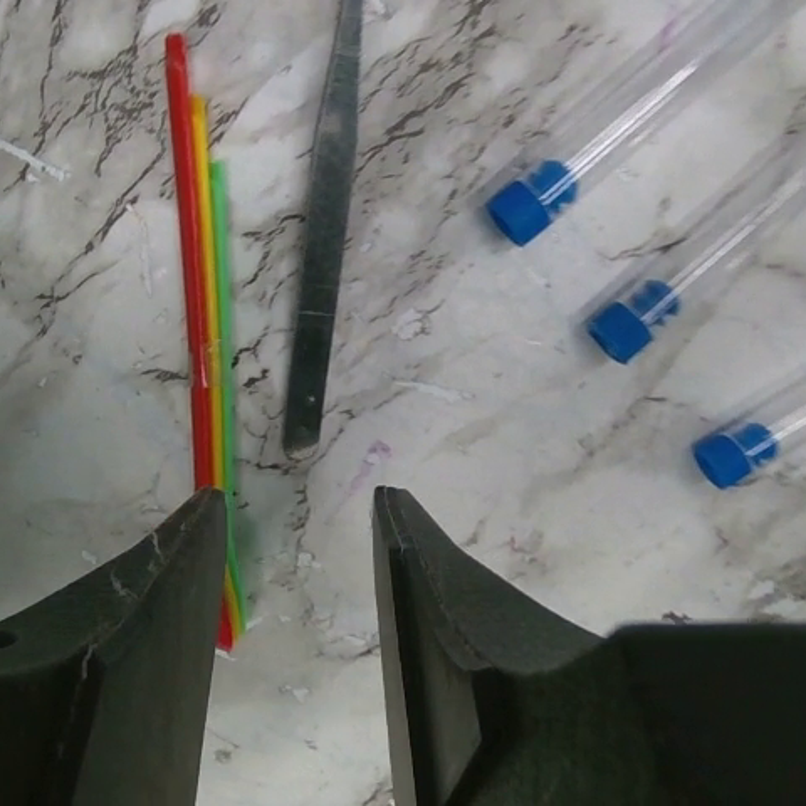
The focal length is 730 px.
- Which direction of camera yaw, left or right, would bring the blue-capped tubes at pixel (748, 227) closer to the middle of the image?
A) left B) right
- B) right
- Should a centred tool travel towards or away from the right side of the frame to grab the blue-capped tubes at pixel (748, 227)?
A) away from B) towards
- B) towards
